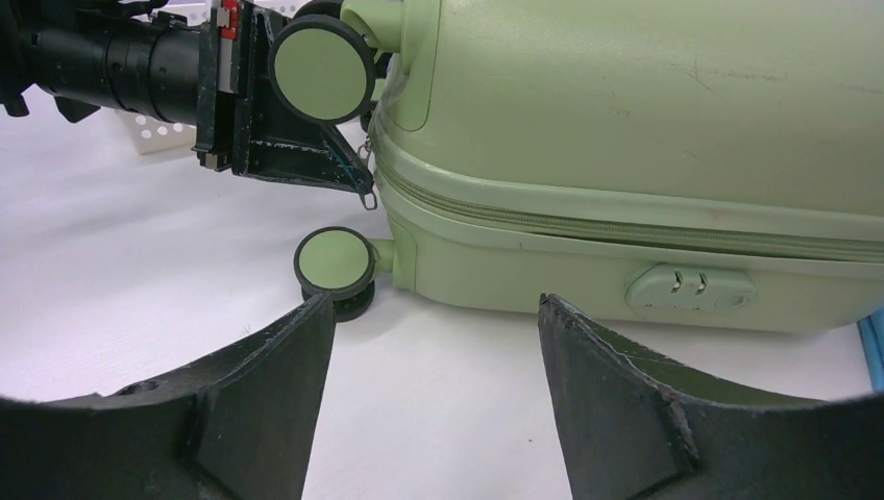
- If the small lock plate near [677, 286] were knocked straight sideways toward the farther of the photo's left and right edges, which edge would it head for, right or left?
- left
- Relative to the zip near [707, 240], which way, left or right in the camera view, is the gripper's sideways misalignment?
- left
